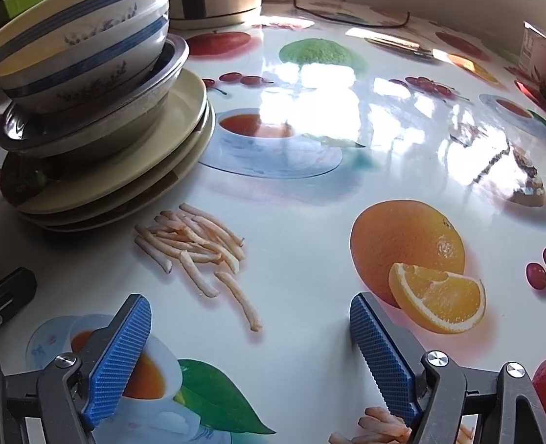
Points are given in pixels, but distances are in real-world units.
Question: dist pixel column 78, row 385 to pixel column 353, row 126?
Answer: 20.6 cm.

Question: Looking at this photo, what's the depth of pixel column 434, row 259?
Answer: 13.5 cm.

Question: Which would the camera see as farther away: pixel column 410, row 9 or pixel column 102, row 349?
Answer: Pixel column 410, row 9.

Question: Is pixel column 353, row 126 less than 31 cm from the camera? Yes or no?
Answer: Yes.

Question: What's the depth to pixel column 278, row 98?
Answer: 21.5 cm.

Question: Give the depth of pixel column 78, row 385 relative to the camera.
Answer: 6.2 cm.

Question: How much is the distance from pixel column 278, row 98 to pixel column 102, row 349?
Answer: 20.1 cm.

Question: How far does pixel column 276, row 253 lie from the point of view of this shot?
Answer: 13.8 cm.

